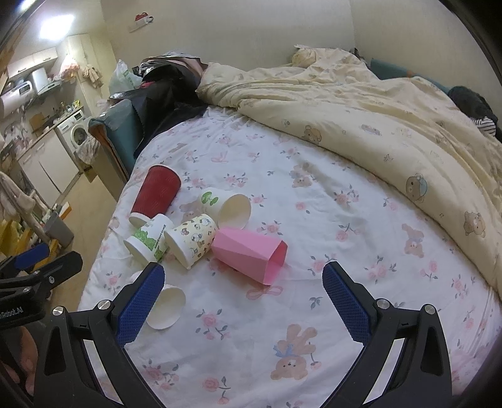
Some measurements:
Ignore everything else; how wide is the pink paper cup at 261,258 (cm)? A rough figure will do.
6 cm
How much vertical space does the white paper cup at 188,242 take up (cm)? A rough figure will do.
7 cm
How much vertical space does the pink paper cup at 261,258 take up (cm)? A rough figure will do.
6 cm
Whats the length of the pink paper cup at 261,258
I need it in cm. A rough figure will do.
11 cm
